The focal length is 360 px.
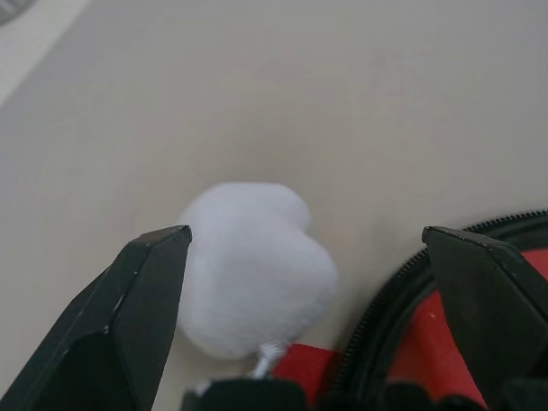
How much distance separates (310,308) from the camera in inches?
4.69

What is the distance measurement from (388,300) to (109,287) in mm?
88

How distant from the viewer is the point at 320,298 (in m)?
0.120

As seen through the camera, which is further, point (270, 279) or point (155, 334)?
point (270, 279)

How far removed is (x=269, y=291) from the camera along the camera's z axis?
0.384 ft

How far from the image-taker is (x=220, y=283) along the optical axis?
0.118 meters

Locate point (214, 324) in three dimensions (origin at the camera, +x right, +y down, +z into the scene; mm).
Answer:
(-19, 39, 115)

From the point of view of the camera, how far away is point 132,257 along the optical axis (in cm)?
7.2

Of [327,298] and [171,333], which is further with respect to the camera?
[327,298]

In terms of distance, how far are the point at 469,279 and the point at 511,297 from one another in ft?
0.045

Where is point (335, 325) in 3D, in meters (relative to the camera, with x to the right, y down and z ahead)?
(0.021, 0.042, 0.121)

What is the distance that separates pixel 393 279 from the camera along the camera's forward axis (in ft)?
0.398

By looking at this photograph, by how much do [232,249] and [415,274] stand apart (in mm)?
63

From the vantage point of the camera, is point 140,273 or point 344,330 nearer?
point 140,273

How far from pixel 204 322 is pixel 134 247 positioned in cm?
5.0

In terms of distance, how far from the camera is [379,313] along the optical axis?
0.382 ft

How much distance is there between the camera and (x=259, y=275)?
0.386 feet

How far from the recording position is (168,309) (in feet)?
0.274

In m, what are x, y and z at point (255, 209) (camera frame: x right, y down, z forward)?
(-0.007, 0.002, 0.131)

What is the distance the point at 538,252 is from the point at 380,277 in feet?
0.175
